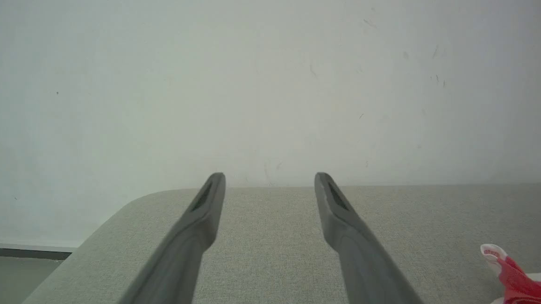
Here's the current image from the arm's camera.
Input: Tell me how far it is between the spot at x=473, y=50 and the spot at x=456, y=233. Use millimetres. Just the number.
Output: 442
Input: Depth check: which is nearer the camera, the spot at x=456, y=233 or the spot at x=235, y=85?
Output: spot at x=456, y=233
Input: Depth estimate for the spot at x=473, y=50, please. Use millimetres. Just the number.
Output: 474
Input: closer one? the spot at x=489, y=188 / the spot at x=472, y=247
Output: spot at x=472, y=247
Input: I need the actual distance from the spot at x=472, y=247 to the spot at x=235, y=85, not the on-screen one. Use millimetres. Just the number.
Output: 501
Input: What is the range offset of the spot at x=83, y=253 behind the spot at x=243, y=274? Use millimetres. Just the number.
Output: 82
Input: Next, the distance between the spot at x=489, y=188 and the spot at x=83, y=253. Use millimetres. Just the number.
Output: 658
